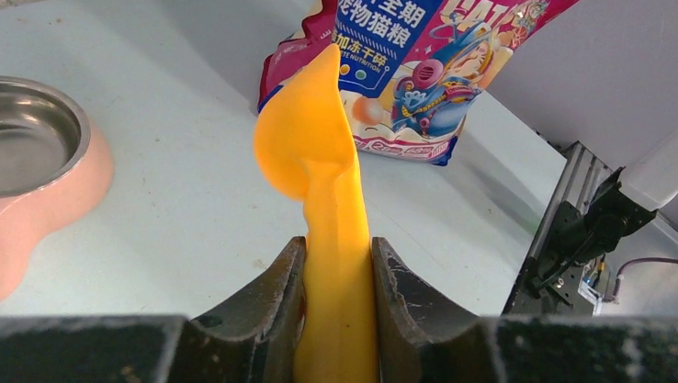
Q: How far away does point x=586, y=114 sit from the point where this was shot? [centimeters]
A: 78.3 centimeters
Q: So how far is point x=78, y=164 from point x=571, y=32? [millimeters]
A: 810 millimeters
